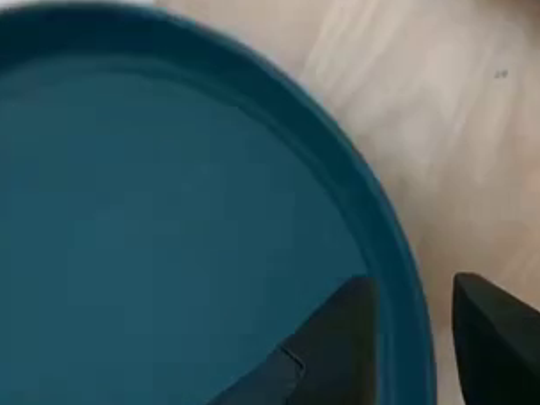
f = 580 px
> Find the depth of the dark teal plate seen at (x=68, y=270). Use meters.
0.189 m
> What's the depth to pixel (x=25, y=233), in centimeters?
19.1 cm
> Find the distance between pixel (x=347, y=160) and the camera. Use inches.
6.1 in
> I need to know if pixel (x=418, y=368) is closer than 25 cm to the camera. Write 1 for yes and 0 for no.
1
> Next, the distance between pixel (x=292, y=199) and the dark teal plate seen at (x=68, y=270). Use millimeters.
75 mm
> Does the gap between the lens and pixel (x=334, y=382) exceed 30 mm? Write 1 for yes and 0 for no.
1
